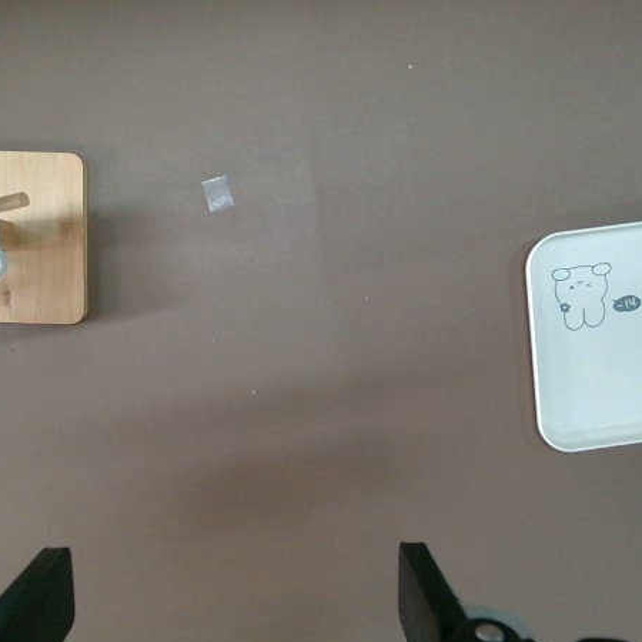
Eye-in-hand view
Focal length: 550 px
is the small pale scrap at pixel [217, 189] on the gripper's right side no
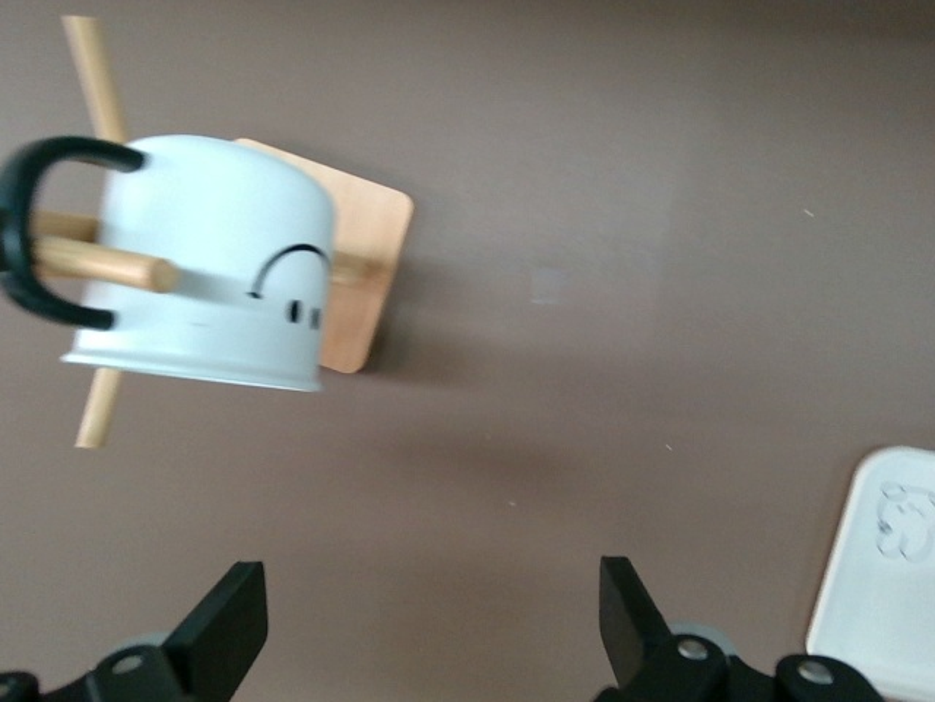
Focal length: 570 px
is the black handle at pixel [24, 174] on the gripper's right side no
